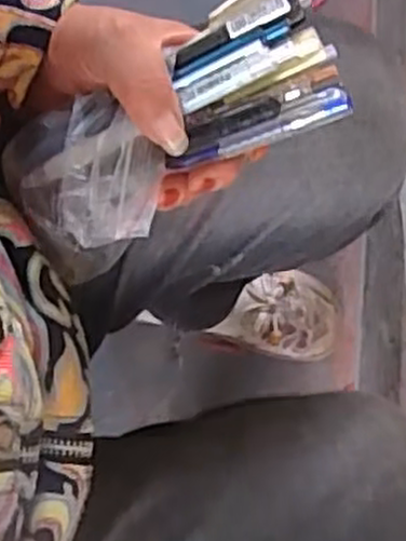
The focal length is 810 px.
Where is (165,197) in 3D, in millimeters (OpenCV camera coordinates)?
(-16, -32, 350)

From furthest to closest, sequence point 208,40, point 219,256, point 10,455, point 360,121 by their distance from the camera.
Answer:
point 219,256 > point 360,121 > point 208,40 > point 10,455

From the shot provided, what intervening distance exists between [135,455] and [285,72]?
231mm

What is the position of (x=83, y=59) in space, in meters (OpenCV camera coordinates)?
(-0.052, -0.091, 0.344)

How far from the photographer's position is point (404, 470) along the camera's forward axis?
441 millimetres

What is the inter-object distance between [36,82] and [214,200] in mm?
113

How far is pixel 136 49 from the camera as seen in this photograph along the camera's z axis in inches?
13.17

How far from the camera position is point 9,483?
0.24 m

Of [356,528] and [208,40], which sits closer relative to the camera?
[208,40]

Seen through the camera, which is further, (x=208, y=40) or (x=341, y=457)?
(x=341, y=457)

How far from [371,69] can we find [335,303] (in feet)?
1.48

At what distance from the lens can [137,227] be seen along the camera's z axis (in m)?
0.33

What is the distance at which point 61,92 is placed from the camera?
360 millimetres

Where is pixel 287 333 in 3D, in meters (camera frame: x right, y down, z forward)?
(0.083, 0.060, 0.804)

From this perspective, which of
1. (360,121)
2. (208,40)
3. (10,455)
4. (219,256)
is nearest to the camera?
(10,455)

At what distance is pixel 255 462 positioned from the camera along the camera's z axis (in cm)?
43.4

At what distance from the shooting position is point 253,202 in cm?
42.0

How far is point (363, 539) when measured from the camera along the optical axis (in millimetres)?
418

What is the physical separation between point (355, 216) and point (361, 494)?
14.3 centimetres

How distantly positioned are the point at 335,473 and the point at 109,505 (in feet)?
0.38

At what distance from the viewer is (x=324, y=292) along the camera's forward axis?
836mm

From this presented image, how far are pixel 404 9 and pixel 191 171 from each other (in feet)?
1.58

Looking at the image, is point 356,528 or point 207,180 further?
point 356,528
